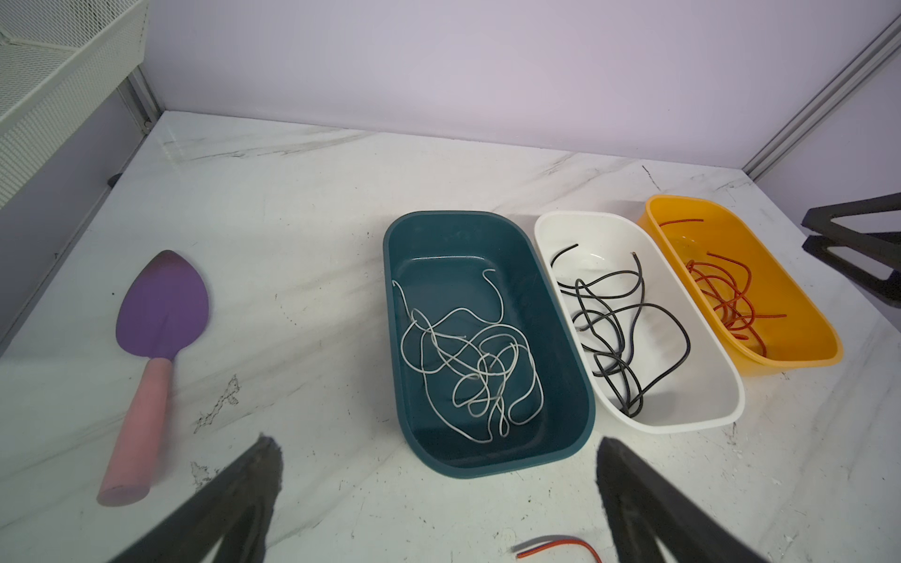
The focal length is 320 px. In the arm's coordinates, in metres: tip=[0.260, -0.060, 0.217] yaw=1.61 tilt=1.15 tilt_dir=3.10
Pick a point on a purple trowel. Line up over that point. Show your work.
Purple trowel: pixel (163, 313)
Spot straight below the gripper: (396, 517)
Error right in the image ≈ -0.229 m
Error up in the image ≈ 0.145 m
Image right, in the arm's axes = (cos(yaw), sin(yaw)) = (cos(1.61), sin(1.61)) = (-0.039, 0.999)
Image up, in the arm's axes = (-sin(yaw), cos(yaw)) = (-0.999, -0.039)
Move = error right × image right + error up × image up = -0.229 × (-0.039, 0.999) + 0.145 × (-0.999, -0.039) = (-0.136, -0.234) m
Target = tip + move = (0.260, -0.060) + (-0.136, -0.234) = (0.124, -0.294) m
Length of the move = √((-0.136)² + (-0.234)²) = 0.271 m
Lined up already (within 0.02 m)? 0.271 ≥ 0.02, so no
